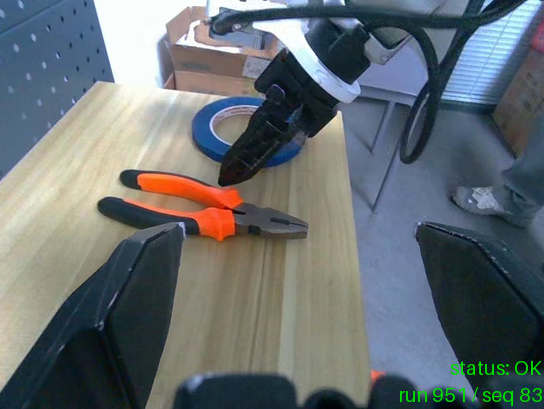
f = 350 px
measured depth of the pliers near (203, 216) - 246 millimetres
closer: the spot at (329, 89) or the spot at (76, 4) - the spot at (329, 89)
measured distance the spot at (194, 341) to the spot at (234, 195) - 107 millimetres
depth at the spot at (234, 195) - 261 millimetres
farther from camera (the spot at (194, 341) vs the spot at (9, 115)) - the spot at (9, 115)
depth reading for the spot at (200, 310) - 213 millimetres
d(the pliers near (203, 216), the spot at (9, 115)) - 189 millimetres
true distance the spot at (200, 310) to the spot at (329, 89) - 165 millimetres
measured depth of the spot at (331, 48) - 222 millimetres
